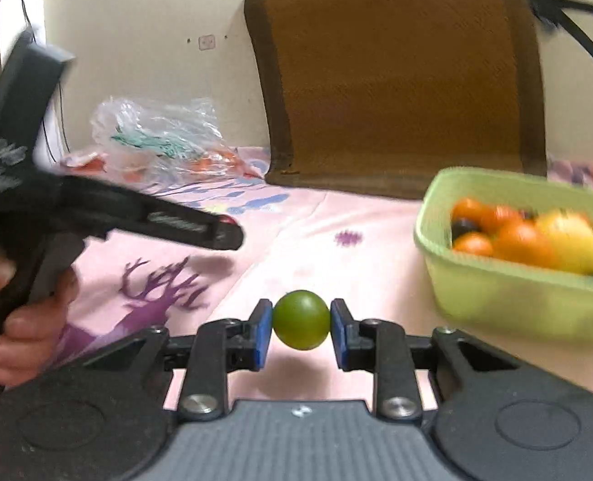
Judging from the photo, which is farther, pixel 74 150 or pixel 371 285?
pixel 74 150

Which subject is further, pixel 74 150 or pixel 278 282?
pixel 74 150

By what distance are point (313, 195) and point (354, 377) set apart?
0.263 m

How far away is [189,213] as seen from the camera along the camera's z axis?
16.6cm

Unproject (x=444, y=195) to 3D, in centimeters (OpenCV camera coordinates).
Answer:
(13.1, -3.9, 27.8)

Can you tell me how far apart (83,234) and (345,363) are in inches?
5.60

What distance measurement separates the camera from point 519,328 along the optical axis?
0.543ft

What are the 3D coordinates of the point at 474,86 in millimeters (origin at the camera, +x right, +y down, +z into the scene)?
(221, -189, 348)

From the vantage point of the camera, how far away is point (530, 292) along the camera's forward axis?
14.4 centimetres

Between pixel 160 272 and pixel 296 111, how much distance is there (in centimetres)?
32.0

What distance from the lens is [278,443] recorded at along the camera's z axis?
49mm

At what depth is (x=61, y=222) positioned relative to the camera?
0.430 ft

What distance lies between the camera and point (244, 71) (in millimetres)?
487

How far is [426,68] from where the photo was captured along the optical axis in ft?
1.196

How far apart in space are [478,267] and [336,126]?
35.2 cm

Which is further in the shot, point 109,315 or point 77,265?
point 77,265

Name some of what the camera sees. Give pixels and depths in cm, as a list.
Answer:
- yellow citrus fruit (574, 241): 15.4 cm
- green cherry tomato (302, 319): 13.8 cm

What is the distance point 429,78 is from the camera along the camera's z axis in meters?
0.369
